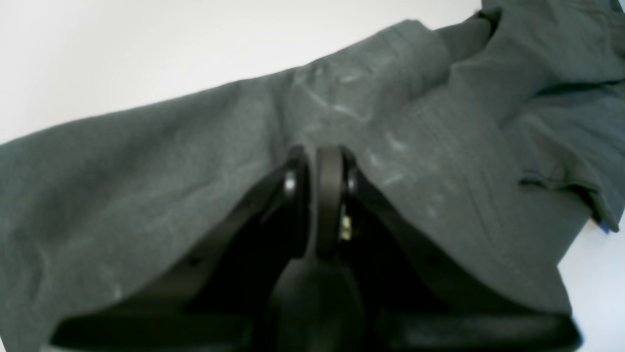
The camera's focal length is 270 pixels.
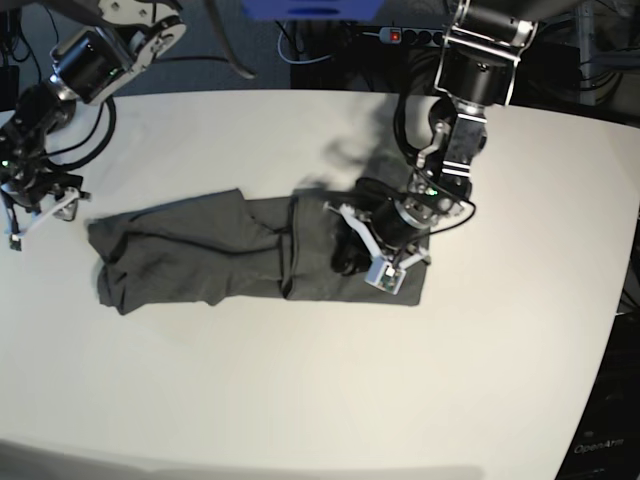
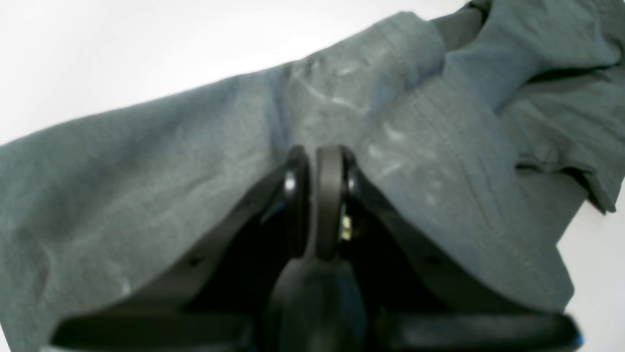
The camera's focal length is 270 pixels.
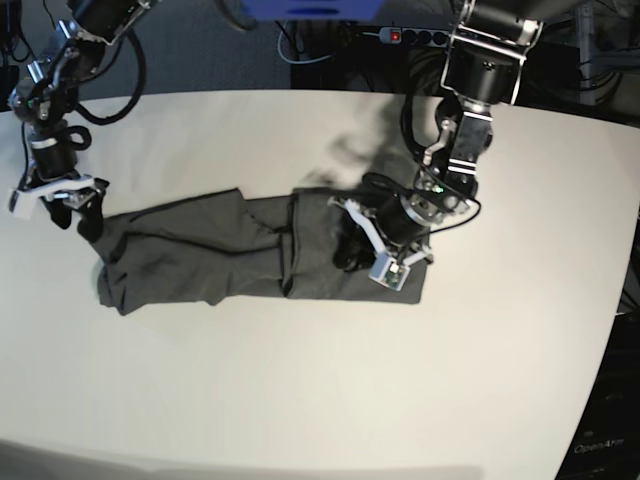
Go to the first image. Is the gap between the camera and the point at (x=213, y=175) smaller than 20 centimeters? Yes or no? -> yes
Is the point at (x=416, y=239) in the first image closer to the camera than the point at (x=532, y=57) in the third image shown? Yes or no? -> yes
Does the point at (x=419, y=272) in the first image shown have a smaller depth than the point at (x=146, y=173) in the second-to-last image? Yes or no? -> yes
